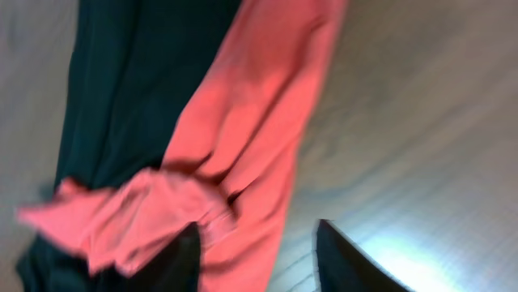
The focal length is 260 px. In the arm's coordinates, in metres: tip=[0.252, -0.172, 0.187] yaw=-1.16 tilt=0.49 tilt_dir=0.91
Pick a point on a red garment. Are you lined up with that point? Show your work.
Red garment: at (245, 116)
Going straight down, the gripper lands at: (301, 177)
Error right in the picture ≈ -0.058 m
Error up in the picture ≈ 0.064 m
Picture right, in the arm's axes = (cos(yaw), sin(yaw)) = (cos(-1.16), sin(-1.16)) = (0.399, -0.917)
Picture up, in the arm's axes = (-sin(yaw), cos(yaw)) = (0.917, 0.399)
Move = error right × picture right + error up × picture up = -0.058 × (0.399, -0.917) + 0.064 × (0.917, 0.399) = (0.036, 0.079) m
Target = tip + move = (0.252, -0.172) + (0.036, 0.079) = (0.288, -0.093) m
Distance to move = √(0.036² + 0.079²) = 0.087 m
Lined up (within 0.02 m)? 0.087 ≥ 0.02, so no
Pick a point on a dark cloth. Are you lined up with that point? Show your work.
Dark cloth: at (148, 40)
Going straight down, the gripper lands at: (301, 177)
Error right in the picture ≈ -0.189 m
Error up in the picture ≈ 0.161 m
Picture right, in the arm's axes = (cos(yaw), sin(yaw)) = (cos(-1.16), sin(-1.16)) = (0.399, -0.917)
Picture up, in the arm's axes = (-sin(yaw), cos(yaw)) = (0.917, 0.399)
Move = error right × picture right + error up × picture up = -0.189 × (0.399, -0.917) + 0.161 × (0.917, 0.399) = (0.072, 0.238) m
Target = tip + move = (0.252, -0.172) + (0.072, 0.238) = (0.324, 0.066) m
Distance to move = √(0.072² + 0.238²) = 0.249 m
Lined up (within 0.02 m)? 0.249 ≥ 0.02, so no
